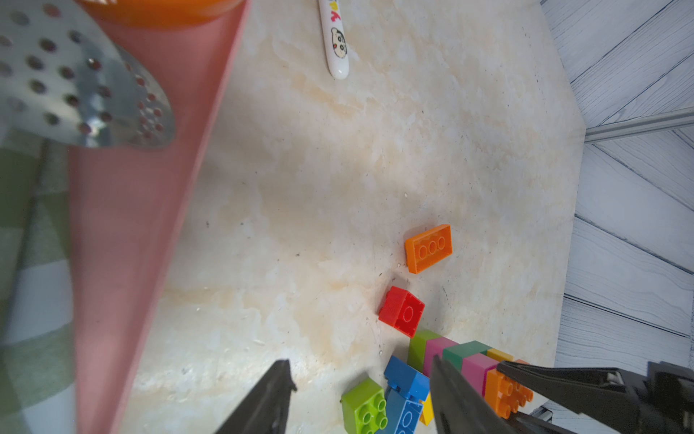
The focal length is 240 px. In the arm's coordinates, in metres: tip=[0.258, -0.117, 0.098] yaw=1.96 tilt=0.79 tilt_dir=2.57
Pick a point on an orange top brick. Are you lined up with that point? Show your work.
Orange top brick: pixel (506, 391)
Going straight down, the gripper lands at: (272, 305)
Offset right in the picture ≈ 0.147 m
Offset up in the picture ≈ -0.071 m
Picture right, in the arm's axes = (cos(yaw), sin(yaw)) = (cos(1.96), sin(1.96)) = (-0.379, 0.925)
Picture up, in the arm's axes = (-sin(yaw), cos(yaw)) = (-0.925, -0.379)
Move = offset right · picture right + offset up · picture up = 0.147 · (-0.379, 0.925) + (-0.071) · (-0.925, -0.379) = (0.010, 0.163) m
Goal = tip + move = (0.258, -0.117) + (0.010, 0.163) = (0.268, 0.046) m
Length of the move = √(0.010² + 0.163²) = 0.163 m
Lined up (within 0.02 m)? 0.163 ≥ 0.02, so no
